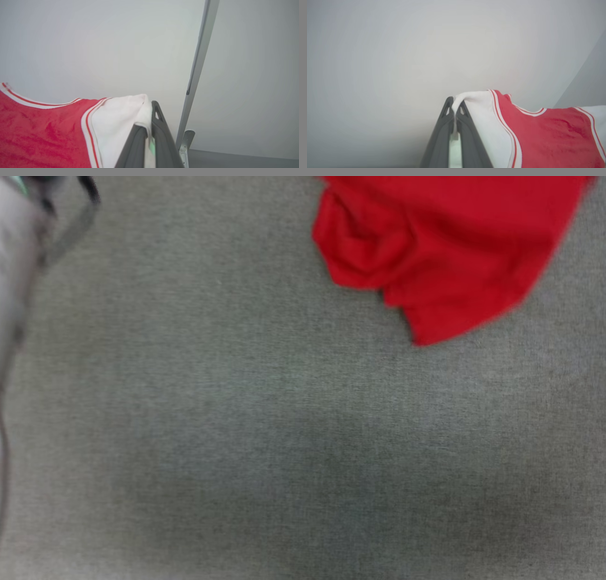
Input: What distance is the spot at pixel (x=537, y=100) from the camera at? [inches] No need to be exact.
Output: 16 in
Input: What distance is the spot at pixel (x=576, y=95) from the camera at? [inches] No need to be exact.
Output: 16 in
Input: What distance is the spot at pixel (x=532, y=97) from the camera at? [inches] No need to be exact.
Output: 16 in
Input: What distance is the spot at pixel (x=528, y=98) from the camera at? [inches] No need to be exact.
Output: 16 in
Input: What distance is the spot at pixel (x=557, y=94) from the camera at? [inches] No need to be exact.
Output: 16 in
